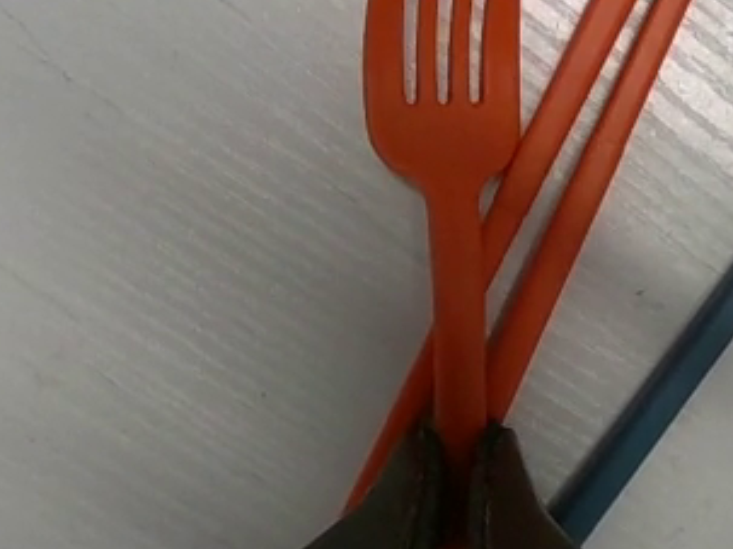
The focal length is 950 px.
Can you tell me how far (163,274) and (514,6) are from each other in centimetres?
6.7

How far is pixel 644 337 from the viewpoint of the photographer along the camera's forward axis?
0.144 m

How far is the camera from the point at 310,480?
0.508ft

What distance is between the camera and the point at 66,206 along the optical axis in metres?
0.153

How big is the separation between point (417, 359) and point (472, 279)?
17 mm

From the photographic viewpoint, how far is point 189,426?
15.6 centimetres

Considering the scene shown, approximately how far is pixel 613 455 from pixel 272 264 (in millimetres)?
61

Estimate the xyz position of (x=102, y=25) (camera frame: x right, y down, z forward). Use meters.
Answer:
(-0.038, -0.036, 0.148)

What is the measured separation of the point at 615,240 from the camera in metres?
0.142

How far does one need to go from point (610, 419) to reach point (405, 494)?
0.051m

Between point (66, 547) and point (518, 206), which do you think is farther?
point (66, 547)

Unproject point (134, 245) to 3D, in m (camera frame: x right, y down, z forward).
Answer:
(-0.035, -0.004, 0.153)

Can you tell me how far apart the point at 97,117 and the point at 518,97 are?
0.207ft

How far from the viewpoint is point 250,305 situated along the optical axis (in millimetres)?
152

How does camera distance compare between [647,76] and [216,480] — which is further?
[216,480]

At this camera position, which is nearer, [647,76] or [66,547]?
[647,76]

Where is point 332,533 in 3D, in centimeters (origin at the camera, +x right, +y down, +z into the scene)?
(-0.3, 2.7, 9.9)

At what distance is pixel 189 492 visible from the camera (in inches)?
6.22

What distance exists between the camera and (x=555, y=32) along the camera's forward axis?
13.9 cm

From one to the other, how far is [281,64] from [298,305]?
36 millimetres

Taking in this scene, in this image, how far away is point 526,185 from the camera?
14.1 centimetres
